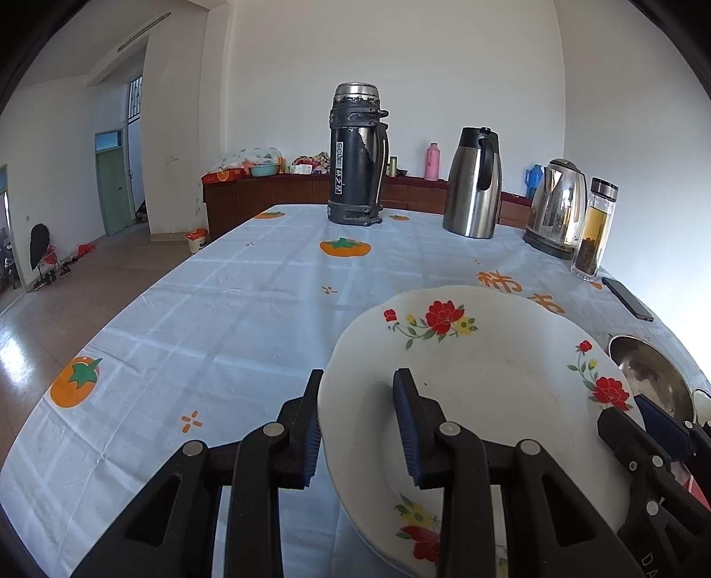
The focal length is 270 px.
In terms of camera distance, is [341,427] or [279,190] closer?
[341,427]

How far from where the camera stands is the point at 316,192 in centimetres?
216.4

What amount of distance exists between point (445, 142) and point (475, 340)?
2.60 m

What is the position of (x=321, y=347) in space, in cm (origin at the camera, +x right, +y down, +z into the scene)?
(-3.3, 3.7, 24.2)

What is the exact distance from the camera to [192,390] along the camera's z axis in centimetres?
18.6

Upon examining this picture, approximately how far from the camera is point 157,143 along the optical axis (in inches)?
91.45

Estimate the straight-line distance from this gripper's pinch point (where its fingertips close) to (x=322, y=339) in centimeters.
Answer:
12.6

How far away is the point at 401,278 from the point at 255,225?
0.40 meters

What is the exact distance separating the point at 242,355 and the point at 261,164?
2588 mm

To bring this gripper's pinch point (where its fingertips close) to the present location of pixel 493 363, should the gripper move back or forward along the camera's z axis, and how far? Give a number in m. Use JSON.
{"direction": "forward", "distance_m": 0.020}

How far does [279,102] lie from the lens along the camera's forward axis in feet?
6.86

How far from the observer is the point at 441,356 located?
15.0cm

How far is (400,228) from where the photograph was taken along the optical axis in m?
0.58

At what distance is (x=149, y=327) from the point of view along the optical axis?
0.817 feet

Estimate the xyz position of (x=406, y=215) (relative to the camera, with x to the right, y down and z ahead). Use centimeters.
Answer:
(12.7, -24.1, 69.4)

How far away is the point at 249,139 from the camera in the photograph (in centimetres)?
233.1

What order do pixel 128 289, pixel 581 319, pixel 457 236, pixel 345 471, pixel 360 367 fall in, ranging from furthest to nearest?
1. pixel 128 289
2. pixel 457 236
3. pixel 581 319
4. pixel 360 367
5. pixel 345 471

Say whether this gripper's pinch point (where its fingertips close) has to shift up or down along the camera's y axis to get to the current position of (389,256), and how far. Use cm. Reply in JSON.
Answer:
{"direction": "up", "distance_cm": 11.5}

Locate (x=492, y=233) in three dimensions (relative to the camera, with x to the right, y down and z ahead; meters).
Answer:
(0.320, -0.174, 0.583)

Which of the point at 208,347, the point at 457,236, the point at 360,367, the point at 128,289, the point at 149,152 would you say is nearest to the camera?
the point at 360,367

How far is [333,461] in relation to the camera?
80mm

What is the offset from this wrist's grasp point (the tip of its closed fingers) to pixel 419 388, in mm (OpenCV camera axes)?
(32, 8, 6)

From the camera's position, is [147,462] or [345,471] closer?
[345,471]

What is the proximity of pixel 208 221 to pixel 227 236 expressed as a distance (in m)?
2.39

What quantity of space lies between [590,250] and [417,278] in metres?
0.41

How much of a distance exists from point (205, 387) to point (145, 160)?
13.522 feet

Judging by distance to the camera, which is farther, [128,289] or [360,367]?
[128,289]
